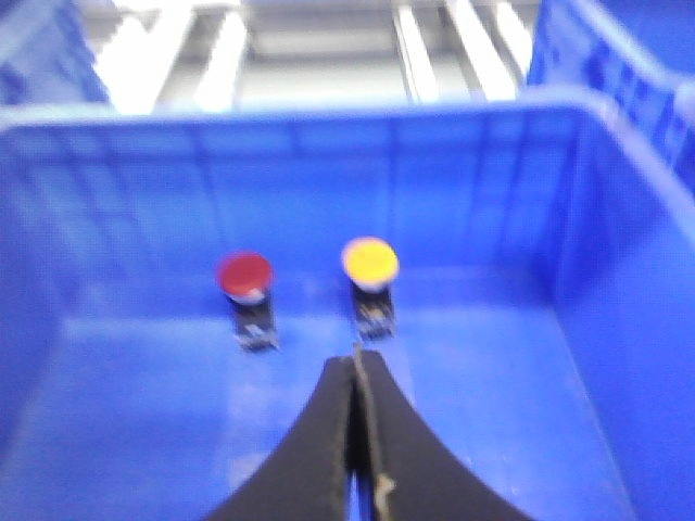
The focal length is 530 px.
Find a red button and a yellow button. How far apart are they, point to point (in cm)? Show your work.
Red button: pixel (244, 271), depth ≈ 37.6 cm
Yellow button: pixel (370, 261), depth ≈ 38.0 cm
Difference in the image plane ≈ 8.9 cm
Depth difference = 38.0 − 37.6 = 0.4 cm
Distance = √(difference in the image plane² + depth difference²) = √(8.9² + 0.4²) = 8.9 cm
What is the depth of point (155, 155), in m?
0.381
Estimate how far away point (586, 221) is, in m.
0.374
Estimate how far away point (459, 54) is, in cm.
91.6
